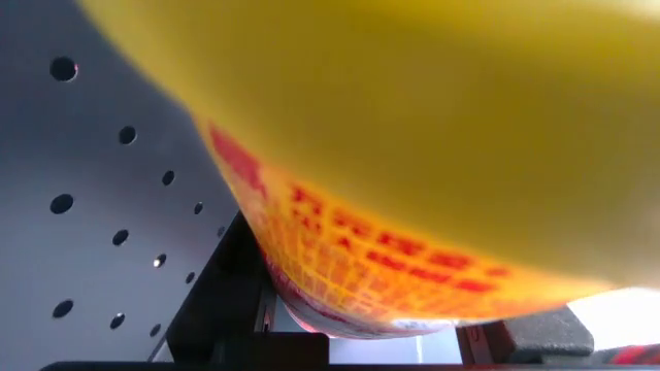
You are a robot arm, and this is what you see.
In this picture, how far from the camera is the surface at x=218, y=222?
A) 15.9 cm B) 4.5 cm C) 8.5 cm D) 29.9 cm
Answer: A) 15.9 cm
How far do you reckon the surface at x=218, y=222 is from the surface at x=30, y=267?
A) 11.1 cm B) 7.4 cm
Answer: B) 7.4 cm
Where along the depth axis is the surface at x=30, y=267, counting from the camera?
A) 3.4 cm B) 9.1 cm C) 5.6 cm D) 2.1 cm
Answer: B) 9.1 cm
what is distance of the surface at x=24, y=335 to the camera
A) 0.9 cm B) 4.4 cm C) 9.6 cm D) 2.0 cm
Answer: C) 9.6 cm
